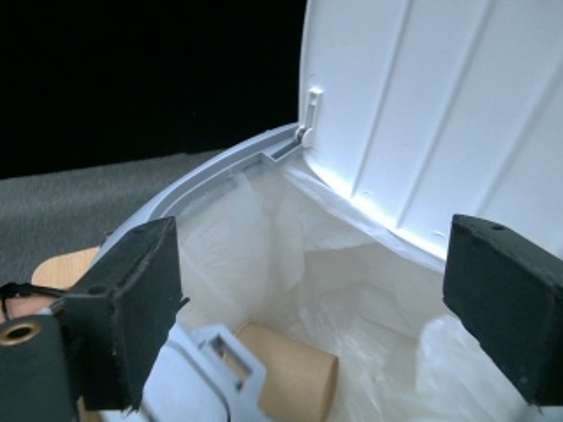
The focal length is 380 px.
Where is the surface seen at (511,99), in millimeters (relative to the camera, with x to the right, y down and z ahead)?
(92, -45, 153)

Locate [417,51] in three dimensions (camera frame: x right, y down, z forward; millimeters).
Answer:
(61, -71, 171)

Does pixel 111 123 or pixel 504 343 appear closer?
pixel 504 343

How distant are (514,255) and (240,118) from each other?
4.427 ft

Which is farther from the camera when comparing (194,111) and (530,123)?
(194,111)

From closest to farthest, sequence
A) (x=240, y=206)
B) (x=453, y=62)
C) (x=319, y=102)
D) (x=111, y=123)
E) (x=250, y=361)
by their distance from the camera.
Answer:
1. (x=250, y=361)
2. (x=453, y=62)
3. (x=319, y=102)
4. (x=240, y=206)
5. (x=111, y=123)

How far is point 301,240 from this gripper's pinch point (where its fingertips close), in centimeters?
16.8

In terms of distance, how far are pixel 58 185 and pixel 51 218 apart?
166 mm

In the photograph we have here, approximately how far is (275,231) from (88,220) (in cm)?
125.8

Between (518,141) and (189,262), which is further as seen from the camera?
(189,262)

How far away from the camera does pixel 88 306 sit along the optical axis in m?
0.06

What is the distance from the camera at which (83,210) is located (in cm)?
137.1

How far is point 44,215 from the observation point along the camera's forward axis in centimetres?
137.1

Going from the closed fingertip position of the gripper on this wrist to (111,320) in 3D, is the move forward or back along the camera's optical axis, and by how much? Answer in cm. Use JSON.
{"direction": "back", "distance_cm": 4.8}

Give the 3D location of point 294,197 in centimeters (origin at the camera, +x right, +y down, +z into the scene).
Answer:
(0.9, -0.9, 25.2)

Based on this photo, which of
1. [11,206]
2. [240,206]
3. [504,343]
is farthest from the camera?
[11,206]

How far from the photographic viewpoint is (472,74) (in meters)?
0.16

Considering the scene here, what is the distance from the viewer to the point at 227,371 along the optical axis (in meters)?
0.13

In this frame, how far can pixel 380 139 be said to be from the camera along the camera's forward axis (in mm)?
200

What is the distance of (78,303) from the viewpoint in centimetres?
6.4

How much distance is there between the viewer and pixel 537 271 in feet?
0.23

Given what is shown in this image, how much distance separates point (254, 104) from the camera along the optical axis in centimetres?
133.0

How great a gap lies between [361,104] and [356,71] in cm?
1.7

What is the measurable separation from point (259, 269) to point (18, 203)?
4.863ft

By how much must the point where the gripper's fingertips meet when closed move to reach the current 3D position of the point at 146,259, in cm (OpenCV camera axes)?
(-3.6, 0.1, -3.5)

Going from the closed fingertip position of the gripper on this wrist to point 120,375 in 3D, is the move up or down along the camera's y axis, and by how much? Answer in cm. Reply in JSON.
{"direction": "down", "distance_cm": 2.1}

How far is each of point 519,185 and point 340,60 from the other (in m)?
0.10
